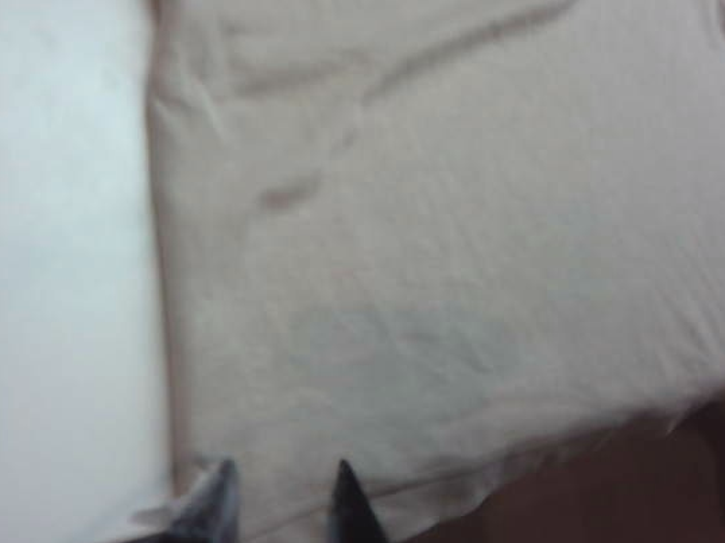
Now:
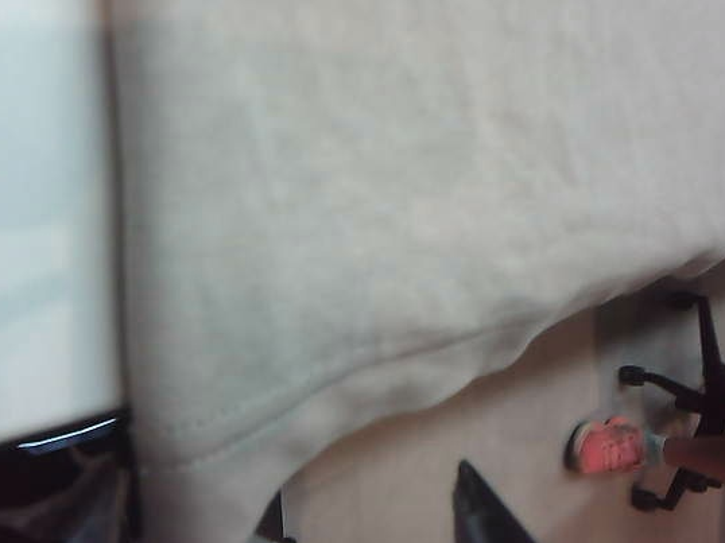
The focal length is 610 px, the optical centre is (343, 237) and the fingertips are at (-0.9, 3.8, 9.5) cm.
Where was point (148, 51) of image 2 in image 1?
[185, 340]
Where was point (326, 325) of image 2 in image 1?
[294, 476]
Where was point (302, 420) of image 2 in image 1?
[284, 538]
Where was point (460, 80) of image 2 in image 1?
[377, 319]
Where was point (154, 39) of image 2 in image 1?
[187, 334]
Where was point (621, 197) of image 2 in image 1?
[530, 376]
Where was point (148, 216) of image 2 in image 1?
[185, 419]
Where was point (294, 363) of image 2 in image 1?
[274, 500]
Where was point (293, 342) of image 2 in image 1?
[272, 487]
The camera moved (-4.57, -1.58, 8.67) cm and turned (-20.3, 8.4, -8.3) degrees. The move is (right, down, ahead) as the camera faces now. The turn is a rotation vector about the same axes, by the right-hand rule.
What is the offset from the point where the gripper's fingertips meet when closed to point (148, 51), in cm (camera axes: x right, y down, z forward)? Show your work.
Match in image 1: (185, 340)
Lens distortion: small
Corrected for the turn = (185, 340) rotated by (20.3, -8.4, 8.3) degrees = (84, 89)
Parallax in x = 84 - 148 = -64 px
Pixels from centre = 84 - 343 = -259 px
Depth = (focal length * move right - pixels from centre * move ahead) / parallax = (610 * (-4.57) - (-259) * 8.67) / (-64) = (-2787.7 - (-2245.53)) / (-64) = -542.17 / (-64) = 8.5 cm
Right of the camera = (x - centre x) * depth / focal length = (148 - 343) * 8.5 / 610 = -2.7 cm
Down from the camera = (y - centre y) * depth / focal length = (51 - 237) * 8.5 / 610 = -2.6 cm
Offset = (right, down, depth) - fingertips = (-2.7, -2.6, 8.5) - (-0.9, 3.8, 9.5) = (-1.8, -6.4, -1.0) cm
Between the fingers? no
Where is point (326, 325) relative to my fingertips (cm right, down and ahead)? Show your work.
Match in image 1: (294, 476)
Lens distortion: small
Corrected for the turn = (294, 476) rotated by (20.3, -8.4, 8.3) degrees = (191, 237)
Parallax in x = 191 - 326 = -135 px
Pixels from centre = 191 - 343 = -152 px
Depth = (focal length * move right - pixels from centre * move ahead) / parallax = (610 * (-4.57) - (-152) * 8.67) / (-135) = (-2787.7 - (-1317.84)) / (-135) = -1469.86 / (-135) = 10.9 cm
Right of the camera = (x - centre x) * depth / focal length = (326 - 343) * 10.9 / 610 = -0.3 cm
Down from the camera = (y - centre y) * depth / focal length = (325 - 237) * 10.9 / 610 = 1.6 cm
Offset = (right, down, depth) - fingertips = (-0.3, 1.6, 10.9) - (-0.9, 3.8, 9.5) = (0.6, -2.2, 1.4) cm
Between the fingers? no
